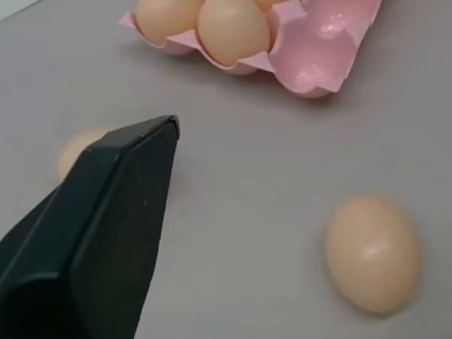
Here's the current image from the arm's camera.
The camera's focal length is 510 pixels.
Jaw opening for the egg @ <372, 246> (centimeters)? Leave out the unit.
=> 3.8
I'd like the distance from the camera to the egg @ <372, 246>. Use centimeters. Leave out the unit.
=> 19.4
